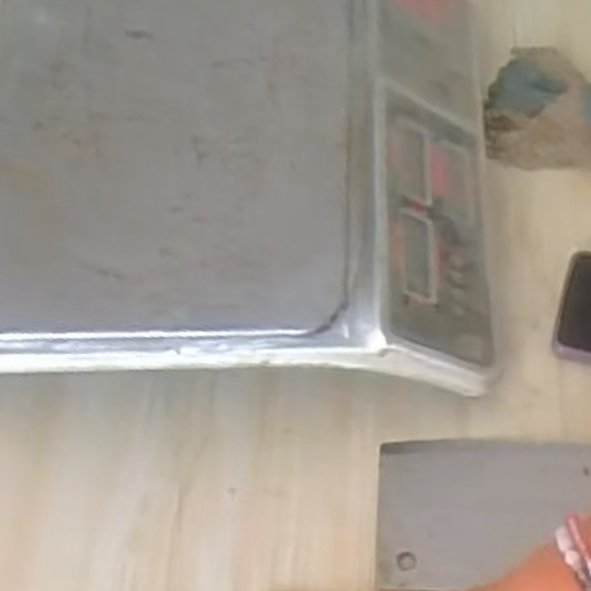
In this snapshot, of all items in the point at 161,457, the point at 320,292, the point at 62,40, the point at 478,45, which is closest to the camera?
the point at 320,292

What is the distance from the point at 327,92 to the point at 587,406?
24.2 centimetres

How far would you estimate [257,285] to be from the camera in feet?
1.749

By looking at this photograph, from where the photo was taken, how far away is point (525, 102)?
2.347 feet

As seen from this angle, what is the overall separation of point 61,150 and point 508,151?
0.298m

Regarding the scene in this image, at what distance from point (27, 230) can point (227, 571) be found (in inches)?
8.50

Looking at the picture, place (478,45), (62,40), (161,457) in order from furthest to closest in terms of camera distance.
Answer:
(478,45), (62,40), (161,457)

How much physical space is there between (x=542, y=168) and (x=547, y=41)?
11.5cm

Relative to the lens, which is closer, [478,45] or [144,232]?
[144,232]

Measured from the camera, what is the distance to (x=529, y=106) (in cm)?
71.4

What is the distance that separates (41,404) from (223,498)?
0.393 ft

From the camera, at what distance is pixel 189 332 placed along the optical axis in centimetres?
52.3

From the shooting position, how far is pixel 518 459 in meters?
0.570

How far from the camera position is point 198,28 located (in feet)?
2.119

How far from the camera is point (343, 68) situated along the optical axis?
61.2cm

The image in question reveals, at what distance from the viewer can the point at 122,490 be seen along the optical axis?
0.579 metres

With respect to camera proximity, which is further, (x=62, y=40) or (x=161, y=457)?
(x=62, y=40)

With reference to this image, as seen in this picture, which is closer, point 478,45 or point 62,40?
point 62,40

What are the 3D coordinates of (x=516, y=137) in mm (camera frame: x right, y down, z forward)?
(154, -110, 694)

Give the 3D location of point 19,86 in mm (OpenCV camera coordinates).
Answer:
(-161, -121, 618)

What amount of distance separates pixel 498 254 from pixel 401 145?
0.090 m

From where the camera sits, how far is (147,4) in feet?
2.171

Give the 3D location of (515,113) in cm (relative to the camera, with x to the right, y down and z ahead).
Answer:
(15.6, -12.9, 70.9)
